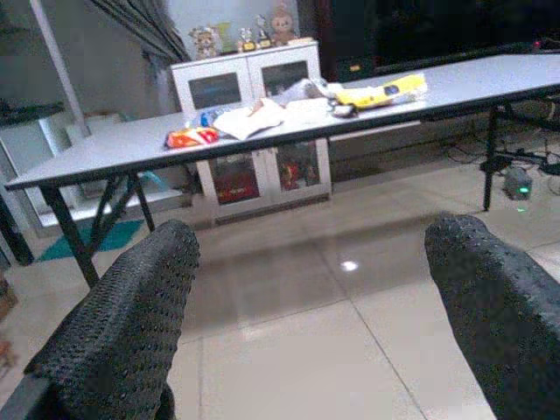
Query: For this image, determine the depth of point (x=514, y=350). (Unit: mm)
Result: I'd say 65 mm.
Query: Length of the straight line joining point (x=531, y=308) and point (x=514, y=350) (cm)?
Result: 1 cm or so.
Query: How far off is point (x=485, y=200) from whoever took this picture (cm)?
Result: 161 cm.
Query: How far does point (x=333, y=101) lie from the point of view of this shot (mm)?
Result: Roughly 899 mm from the viewpoint.
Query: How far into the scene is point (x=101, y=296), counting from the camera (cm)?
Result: It's roughly 7 cm from the lens.
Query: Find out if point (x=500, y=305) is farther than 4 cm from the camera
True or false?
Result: true
